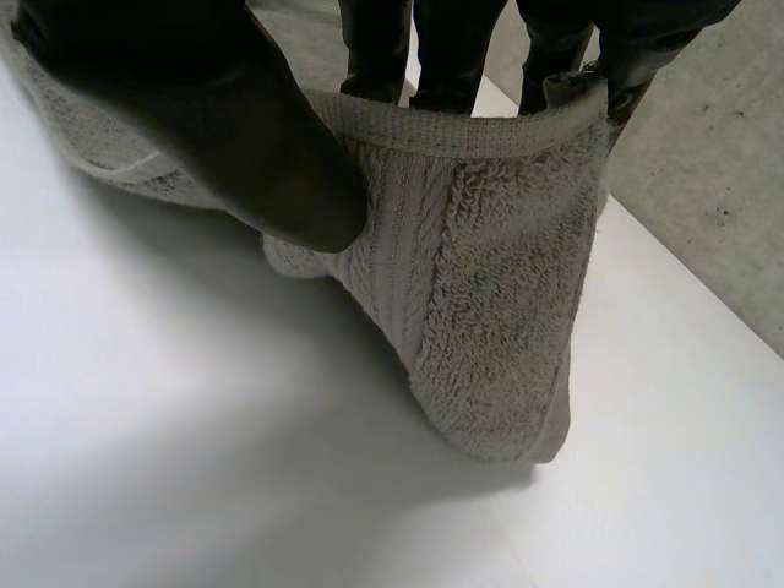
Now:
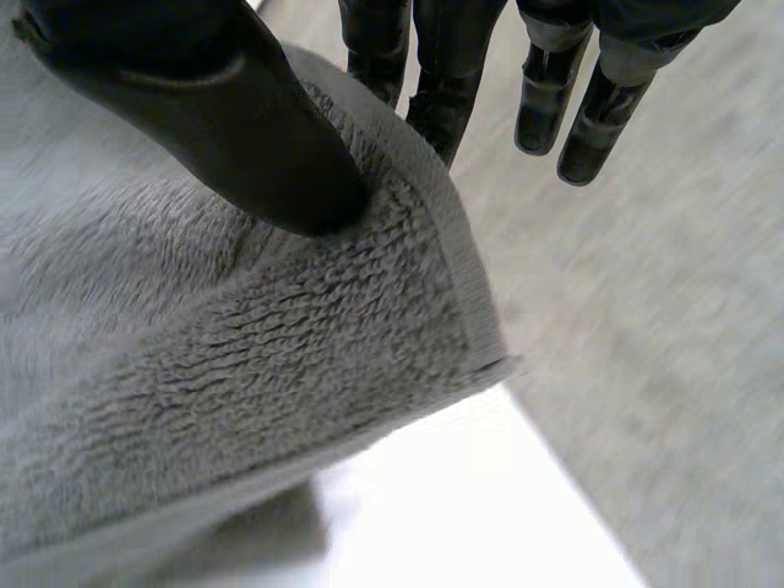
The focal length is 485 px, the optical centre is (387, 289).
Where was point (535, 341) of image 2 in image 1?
[756, 244]
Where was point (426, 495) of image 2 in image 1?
[674, 389]
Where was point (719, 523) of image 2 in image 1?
out of view
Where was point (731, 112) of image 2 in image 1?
out of view
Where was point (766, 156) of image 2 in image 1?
out of view
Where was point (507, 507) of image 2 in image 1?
[756, 409]
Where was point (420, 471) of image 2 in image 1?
[662, 367]
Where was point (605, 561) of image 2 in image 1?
out of view
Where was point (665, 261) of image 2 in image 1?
out of view
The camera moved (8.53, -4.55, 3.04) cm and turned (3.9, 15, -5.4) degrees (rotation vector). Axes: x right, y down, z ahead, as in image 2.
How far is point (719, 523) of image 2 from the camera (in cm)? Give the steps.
Same point in image 1: out of view, so can't triangulate
Depth by eye ≈ 52.5 cm
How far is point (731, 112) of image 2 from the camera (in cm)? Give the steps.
Same point in image 1: out of view, so can't triangulate
Depth by eye ≈ 52.8 cm
